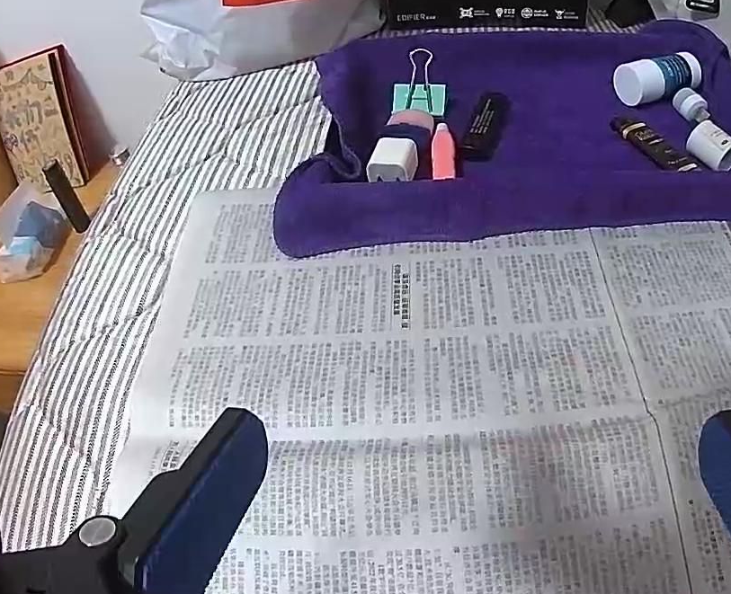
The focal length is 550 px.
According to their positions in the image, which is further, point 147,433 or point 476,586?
point 147,433

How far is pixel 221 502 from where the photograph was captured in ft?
0.315

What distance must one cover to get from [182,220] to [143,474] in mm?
194

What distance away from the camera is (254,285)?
13.13 inches

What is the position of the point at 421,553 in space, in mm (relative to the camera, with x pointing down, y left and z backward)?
(108, -19, -216)

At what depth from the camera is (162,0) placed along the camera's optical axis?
1.509 feet

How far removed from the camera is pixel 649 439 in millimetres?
225

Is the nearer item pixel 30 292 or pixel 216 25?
pixel 216 25

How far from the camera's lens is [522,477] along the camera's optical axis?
227 millimetres

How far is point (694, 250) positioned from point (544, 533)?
0.667 feet

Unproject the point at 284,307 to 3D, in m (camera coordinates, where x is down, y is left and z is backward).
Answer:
(0.007, 0.047, -0.319)

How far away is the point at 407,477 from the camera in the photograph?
0.237 metres

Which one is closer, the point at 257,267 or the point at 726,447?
the point at 726,447

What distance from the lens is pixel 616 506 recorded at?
209mm

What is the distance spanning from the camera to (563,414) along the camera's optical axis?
0.244 m

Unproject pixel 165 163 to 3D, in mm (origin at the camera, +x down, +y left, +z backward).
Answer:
(-109, 174, -441)

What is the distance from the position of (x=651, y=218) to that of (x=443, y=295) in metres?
0.142

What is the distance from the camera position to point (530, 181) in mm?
305

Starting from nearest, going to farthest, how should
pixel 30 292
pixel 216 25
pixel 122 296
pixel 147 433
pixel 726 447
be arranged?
pixel 726 447, pixel 147 433, pixel 122 296, pixel 216 25, pixel 30 292

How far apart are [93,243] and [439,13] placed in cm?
39.7

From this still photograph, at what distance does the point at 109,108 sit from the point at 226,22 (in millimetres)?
388

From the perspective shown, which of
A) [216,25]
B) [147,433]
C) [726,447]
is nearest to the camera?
[726,447]

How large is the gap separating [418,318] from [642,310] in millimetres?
125
